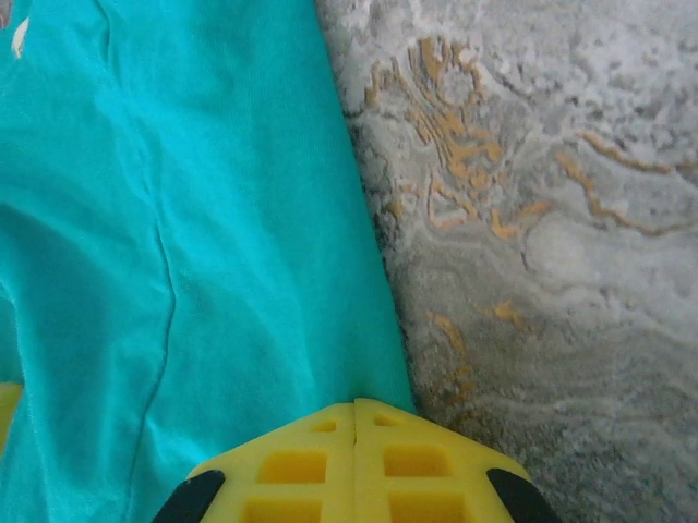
In the real scene, pixel x=74, y=266 and the teal cloth at pixel x=165, y=218 are separated by 58 mm, point to point.
In camera coordinates, the teal cloth at pixel x=165, y=218 has a depth of 125 mm.
When pixel x=617, y=211 and pixel x=291, y=279 are compared by camera distance, the farther is pixel x=291, y=279.
